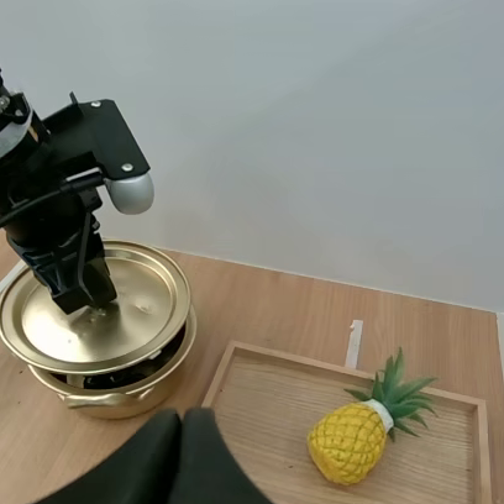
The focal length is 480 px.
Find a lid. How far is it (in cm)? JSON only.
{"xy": [88, 341], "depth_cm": 41.1}
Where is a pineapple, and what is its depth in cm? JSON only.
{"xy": [346, 442], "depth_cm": 38.6}
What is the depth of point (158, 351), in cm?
41.5
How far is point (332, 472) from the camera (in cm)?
39.2
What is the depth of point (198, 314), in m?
0.577
